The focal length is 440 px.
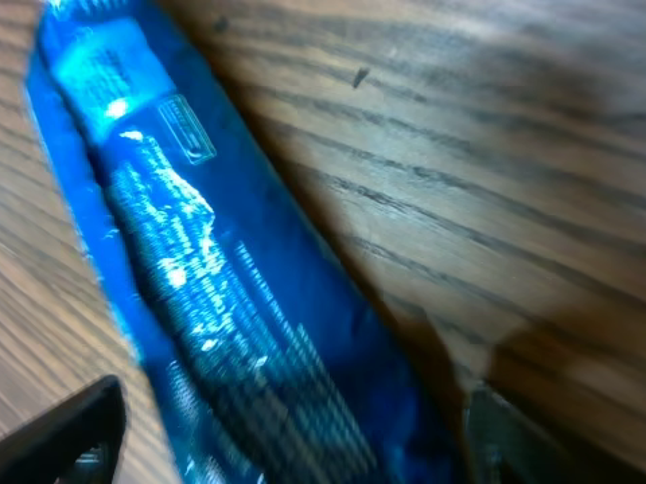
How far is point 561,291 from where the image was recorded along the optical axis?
9.3cm

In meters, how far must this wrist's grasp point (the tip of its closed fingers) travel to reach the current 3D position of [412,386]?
0.026

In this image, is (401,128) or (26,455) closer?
(26,455)

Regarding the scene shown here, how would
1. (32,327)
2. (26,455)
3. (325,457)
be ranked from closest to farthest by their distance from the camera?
1. (26,455)
2. (325,457)
3. (32,327)

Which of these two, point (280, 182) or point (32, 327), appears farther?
point (32, 327)

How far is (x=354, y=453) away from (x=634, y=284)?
2.51 inches

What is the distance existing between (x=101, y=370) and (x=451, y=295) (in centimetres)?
12.7

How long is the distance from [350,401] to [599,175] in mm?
65

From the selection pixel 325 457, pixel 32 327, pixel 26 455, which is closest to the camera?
pixel 26 455

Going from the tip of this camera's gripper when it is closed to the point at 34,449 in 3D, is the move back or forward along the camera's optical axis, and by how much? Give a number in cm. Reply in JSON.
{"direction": "back", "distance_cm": 3.4}

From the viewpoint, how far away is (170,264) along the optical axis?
8.6 centimetres

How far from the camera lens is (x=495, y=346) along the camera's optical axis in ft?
0.329

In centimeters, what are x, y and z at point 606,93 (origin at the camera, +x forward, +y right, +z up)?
(8.4, 5.2, 2.8)

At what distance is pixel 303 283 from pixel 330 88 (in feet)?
0.153

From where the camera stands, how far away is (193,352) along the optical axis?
0.084 m

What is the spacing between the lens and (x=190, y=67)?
0.299ft

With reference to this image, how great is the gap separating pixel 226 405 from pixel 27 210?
12.1 centimetres

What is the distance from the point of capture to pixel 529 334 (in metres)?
0.097

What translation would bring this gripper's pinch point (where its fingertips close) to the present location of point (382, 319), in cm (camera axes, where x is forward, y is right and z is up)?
(1.4, 2.1, 1.5)

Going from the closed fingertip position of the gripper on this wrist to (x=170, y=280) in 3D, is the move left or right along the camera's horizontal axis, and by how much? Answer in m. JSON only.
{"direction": "left", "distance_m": 0.024}

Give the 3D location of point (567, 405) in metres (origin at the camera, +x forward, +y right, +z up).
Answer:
(0.097, 0.052, -0.035)

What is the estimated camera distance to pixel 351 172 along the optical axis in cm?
10.5

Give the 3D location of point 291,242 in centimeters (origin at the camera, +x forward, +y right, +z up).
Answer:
(9.0, -0.7, 0.0)

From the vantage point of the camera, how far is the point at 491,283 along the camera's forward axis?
98 mm

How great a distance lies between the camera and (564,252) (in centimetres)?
9.2

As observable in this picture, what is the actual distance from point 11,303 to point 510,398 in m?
0.181

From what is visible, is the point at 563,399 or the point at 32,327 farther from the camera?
the point at 32,327
